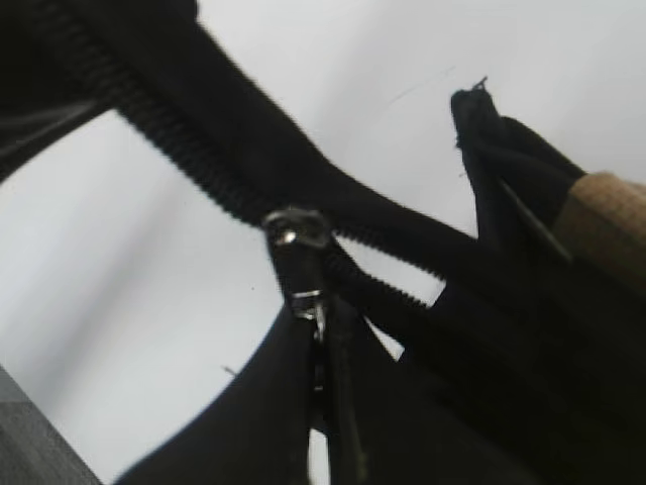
the surface at x=596, y=120 distance to camera = 273 mm
real distance the surface at x=446, y=106 to the surface at x=287, y=381 = 265 mm
closer to viewer the surface at x=529, y=14 vs the surface at x=287, y=381 = The surface at x=287, y=381
point-to-point distance the surface at x=285, y=261–the surface at x=232, y=114 = 30 mm
nearest to cam (the surface at x=446, y=106|the surface at x=285, y=261) = The surface at x=285, y=261
